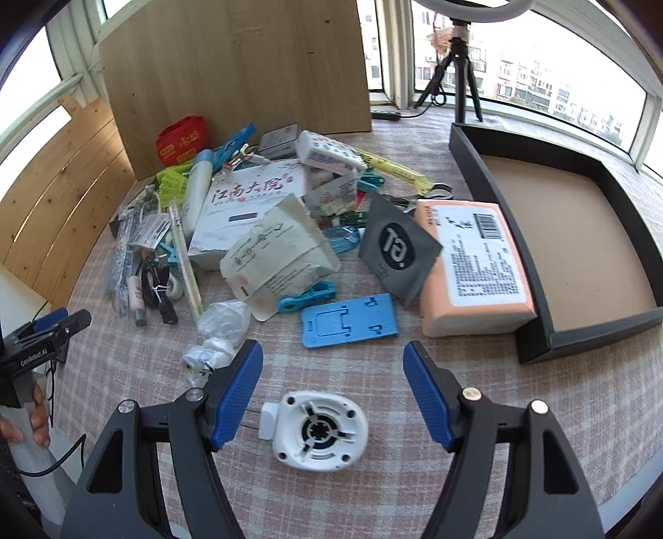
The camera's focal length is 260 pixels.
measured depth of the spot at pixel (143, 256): 11.0 in
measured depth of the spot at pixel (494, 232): 6.9 in
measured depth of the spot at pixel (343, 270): 9.3 in
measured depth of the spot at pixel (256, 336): 8.3 in
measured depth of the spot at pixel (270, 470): 5.8 in
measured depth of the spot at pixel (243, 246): 8.3 in
